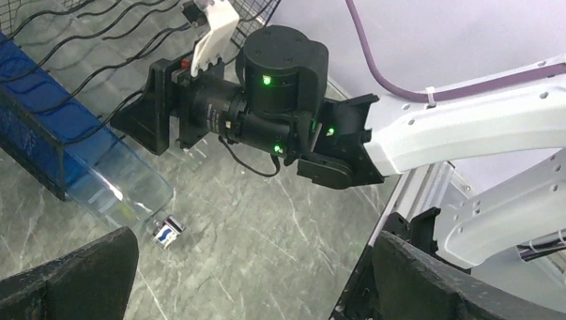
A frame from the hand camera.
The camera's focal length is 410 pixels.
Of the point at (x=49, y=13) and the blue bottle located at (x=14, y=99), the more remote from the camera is the point at (x=49, y=13).
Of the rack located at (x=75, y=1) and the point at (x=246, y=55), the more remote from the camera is the rack located at (x=75, y=1).
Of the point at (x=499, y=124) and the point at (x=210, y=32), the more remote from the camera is the point at (x=210, y=32).
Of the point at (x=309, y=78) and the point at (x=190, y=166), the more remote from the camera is the point at (x=190, y=166).
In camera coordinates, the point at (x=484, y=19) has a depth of 0.596 m.
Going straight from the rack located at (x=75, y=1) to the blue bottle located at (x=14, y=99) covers 0.290 m.
